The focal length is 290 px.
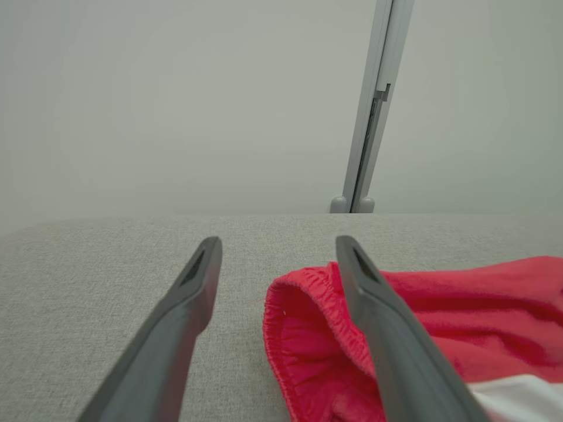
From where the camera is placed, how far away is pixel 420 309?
6.35 inches

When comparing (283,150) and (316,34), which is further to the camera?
(283,150)

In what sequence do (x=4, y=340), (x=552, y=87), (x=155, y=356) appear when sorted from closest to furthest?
(x=155, y=356), (x=4, y=340), (x=552, y=87)

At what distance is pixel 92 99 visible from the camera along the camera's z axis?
0.580m

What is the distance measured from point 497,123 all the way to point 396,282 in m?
0.725

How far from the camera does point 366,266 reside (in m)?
0.089

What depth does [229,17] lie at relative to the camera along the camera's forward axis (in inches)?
21.06

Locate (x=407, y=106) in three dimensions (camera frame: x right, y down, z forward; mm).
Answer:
(282, -232, 643)

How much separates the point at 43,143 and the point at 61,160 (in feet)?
0.148

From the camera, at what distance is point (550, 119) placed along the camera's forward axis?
678 millimetres

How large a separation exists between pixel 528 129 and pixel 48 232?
3.222 feet

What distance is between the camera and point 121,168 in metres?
0.653

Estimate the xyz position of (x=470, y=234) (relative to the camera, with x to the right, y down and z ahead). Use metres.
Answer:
(0.238, 0.030, 0.355)

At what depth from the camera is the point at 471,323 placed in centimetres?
14.9

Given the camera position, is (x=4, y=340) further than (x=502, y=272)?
Yes

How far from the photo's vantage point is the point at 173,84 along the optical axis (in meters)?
0.581

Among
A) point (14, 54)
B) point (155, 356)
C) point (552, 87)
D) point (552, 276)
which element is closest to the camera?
point (155, 356)

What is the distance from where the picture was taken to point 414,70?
60.6 cm

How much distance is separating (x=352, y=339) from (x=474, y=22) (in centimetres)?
70.9

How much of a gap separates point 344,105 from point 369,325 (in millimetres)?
627

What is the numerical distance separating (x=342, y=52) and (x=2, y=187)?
0.809m

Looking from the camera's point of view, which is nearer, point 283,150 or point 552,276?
point 552,276

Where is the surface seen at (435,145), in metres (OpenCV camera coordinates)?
(0.372, -0.159, 0.690)
